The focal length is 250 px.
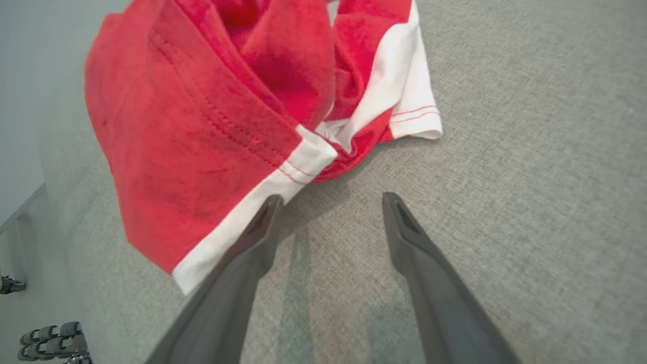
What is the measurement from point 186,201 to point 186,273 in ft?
0.111

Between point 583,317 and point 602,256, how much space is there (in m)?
0.025

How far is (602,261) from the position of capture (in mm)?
88

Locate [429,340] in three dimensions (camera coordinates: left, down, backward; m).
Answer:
(-0.027, 0.041, -0.062)

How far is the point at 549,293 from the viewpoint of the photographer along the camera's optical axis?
89 millimetres

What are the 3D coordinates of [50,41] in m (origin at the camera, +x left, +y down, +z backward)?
(0.645, -0.328, -0.546)

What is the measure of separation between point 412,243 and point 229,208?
72 millimetres

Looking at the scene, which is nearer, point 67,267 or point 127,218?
point 127,218

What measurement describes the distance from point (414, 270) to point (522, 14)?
0.622 ft

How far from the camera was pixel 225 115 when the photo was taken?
0.279ft

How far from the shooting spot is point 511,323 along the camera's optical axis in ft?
0.290

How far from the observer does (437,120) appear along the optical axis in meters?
0.121

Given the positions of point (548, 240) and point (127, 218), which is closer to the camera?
point (548, 240)

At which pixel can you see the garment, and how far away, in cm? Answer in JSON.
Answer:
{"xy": [202, 126], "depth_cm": 8.8}

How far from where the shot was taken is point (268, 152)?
92mm

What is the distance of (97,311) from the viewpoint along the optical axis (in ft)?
0.526

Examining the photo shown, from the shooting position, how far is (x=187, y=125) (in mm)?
89

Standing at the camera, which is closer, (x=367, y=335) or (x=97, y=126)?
(x=367, y=335)
